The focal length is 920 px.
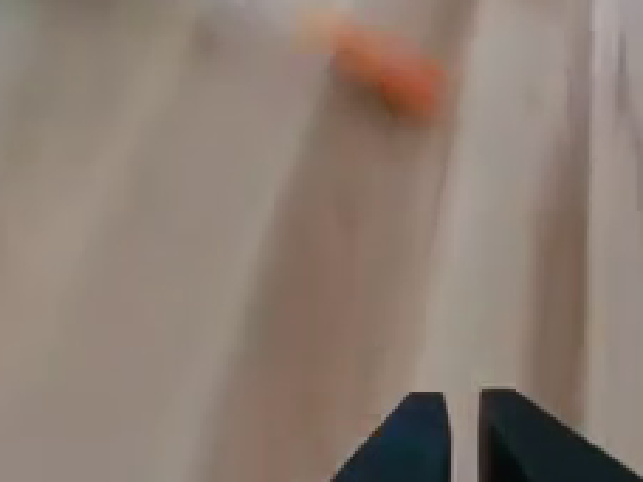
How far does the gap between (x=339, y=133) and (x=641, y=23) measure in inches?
5.71

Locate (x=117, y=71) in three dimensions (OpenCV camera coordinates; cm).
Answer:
(-5.9, -4.9, 27.2)

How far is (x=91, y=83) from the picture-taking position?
26.6 cm

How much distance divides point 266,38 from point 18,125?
0.275ft

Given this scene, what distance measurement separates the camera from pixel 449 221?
0.255 metres

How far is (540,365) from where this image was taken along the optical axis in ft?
0.745

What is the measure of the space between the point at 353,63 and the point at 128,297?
112 millimetres

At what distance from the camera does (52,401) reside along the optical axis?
0.199m

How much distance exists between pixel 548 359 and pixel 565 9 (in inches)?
6.42

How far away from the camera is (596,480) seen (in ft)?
0.254

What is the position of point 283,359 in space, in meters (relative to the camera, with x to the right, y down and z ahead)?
(-0.009, 0.028, 0.216)

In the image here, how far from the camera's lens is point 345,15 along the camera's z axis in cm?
31.0

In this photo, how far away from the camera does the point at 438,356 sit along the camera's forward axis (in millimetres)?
224

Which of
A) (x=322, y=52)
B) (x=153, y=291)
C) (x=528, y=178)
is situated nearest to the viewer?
(x=153, y=291)

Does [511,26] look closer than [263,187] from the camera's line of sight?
No

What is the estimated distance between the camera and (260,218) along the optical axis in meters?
0.244

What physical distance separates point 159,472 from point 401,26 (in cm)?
18.0

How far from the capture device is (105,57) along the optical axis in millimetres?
275

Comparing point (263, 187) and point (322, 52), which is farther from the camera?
point (322, 52)

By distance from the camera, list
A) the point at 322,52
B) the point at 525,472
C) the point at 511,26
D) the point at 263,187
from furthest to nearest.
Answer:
1. the point at 511,26
2. the point at 322,52
3. the point at 263,187
4. the point at 525,472

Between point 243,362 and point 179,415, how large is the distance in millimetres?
20

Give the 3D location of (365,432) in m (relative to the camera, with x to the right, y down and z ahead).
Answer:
(0.010, 0.044, 0.206)

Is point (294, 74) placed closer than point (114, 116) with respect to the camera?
No
